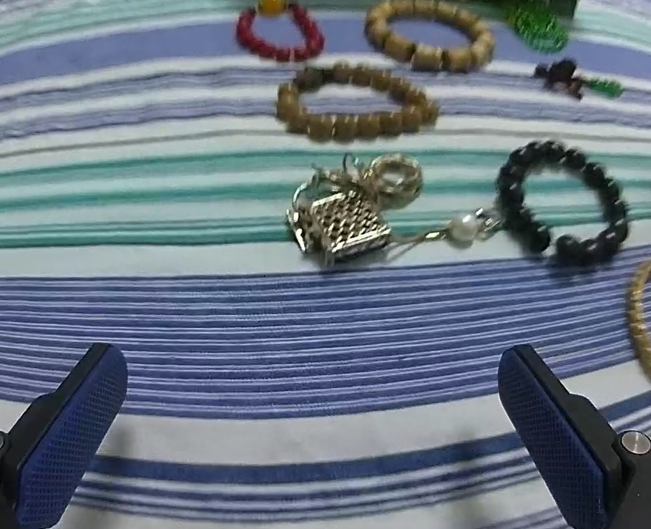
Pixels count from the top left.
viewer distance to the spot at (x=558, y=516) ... 4.4 inches
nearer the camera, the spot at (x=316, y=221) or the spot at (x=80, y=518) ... the spot at (x=80, y=518)
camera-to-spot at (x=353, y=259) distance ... 6.5 inches
